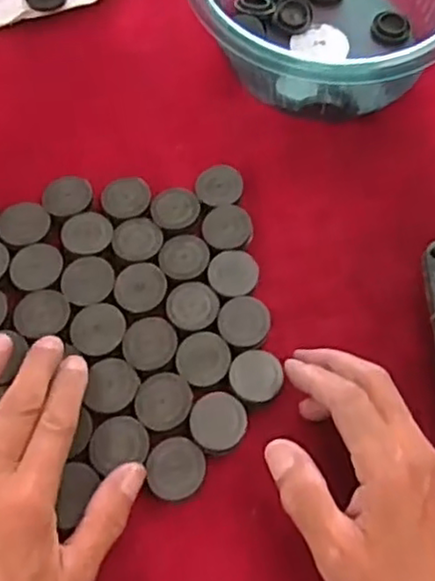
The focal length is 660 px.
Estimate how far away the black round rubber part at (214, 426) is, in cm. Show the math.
Edges: (218, 391), (218, 454)
Physical size ≈ 3.6 cm
Size in the image = 454 - 391 = 63 px
Distance from the camera = focal length · physical size / size in the image = 660 · 3.6 / 63 = 37.7 cm
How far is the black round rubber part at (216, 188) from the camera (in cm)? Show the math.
Edges: (194, 185), (243, 185)
Physical size ≈ 3.5 cm
Size in the image = 243 - 194 = 49 px
Distance from the camera = focal length · physical size / size in the image = 660 · 3.5 / 49 = 47.1 cm
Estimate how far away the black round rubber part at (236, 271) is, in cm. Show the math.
Edges: (207, 273), (259, 273)
Physical size ≈ 3.5 cm
Size in the image = 259 - 207 = 52 px
Distance from the camera = focal length · physical size / size in the image = 660 · 3.5 / 52 = 44.4 cm
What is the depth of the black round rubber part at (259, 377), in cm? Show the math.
Edges: (228, 377), (284, 377)
Physical size ≈ 3.4 cm
Size in the image = 284 - 228 = 56 px
Distance from the camera = focal length · physical size / size in the image = 660 · 3.4 / 56 = 40.1 cm
